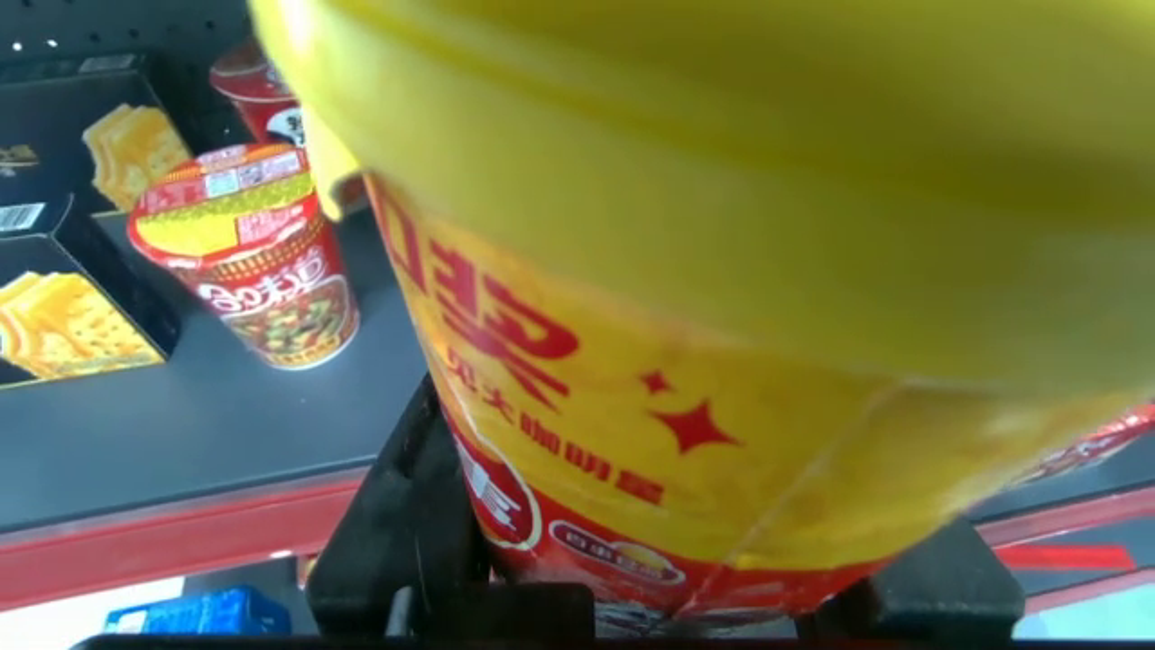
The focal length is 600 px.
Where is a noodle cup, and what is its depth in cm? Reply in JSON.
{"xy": [253, 253], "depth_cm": 26.8}
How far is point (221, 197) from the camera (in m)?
0.289
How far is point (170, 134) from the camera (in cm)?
39.9
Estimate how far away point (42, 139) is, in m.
0.383
